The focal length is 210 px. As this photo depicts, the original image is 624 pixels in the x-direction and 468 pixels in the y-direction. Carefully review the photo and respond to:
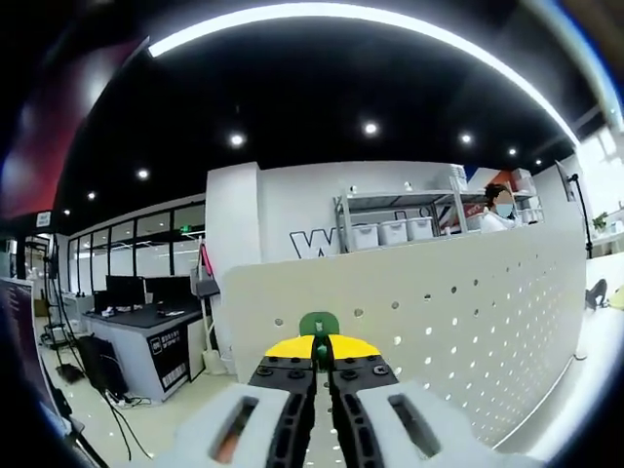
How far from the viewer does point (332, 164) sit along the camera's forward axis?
9.191 ft

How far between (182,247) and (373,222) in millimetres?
3060

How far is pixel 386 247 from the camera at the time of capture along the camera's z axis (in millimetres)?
2055

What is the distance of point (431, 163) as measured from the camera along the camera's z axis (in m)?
2.925

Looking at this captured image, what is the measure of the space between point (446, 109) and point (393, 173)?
1318mm

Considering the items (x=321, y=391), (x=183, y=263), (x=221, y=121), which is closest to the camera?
(x=321, y=391)

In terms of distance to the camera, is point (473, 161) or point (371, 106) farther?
point (473, 161)

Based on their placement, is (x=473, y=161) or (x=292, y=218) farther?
(x=473, y=161)

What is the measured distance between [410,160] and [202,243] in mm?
3270

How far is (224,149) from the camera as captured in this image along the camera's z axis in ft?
8.478

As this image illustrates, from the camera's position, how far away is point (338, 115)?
2315 mm

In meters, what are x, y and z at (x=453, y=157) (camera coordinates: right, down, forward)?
(2.504, -1.489, 2.955)

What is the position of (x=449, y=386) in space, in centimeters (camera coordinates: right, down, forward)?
(11.3, 12.6, 11.3)

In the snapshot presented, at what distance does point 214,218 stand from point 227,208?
220mm

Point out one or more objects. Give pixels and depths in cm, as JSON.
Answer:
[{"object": "white pegboard", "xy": [439, 312], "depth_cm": 12.4}]

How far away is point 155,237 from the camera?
2957 mm

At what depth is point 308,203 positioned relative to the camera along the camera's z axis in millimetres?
2671

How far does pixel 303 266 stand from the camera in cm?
12.7
